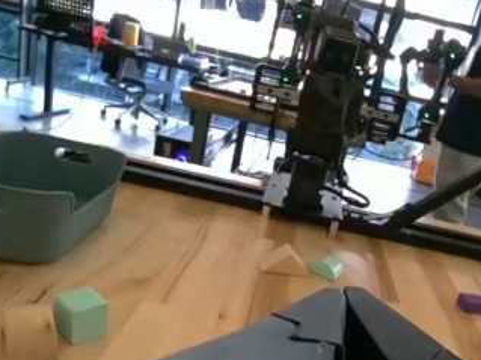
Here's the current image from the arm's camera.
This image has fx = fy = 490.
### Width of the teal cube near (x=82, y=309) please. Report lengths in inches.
1.5 inches.

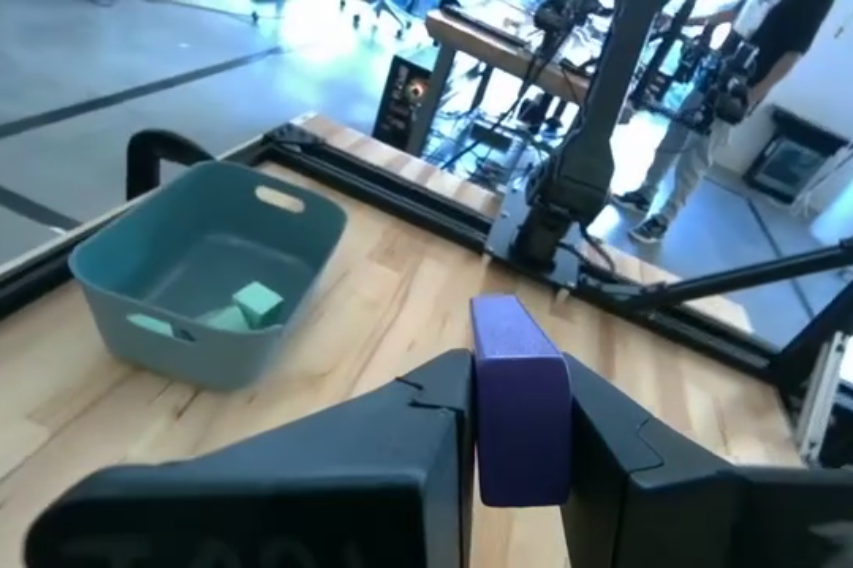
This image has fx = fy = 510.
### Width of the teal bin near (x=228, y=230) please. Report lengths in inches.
6.3 inches.

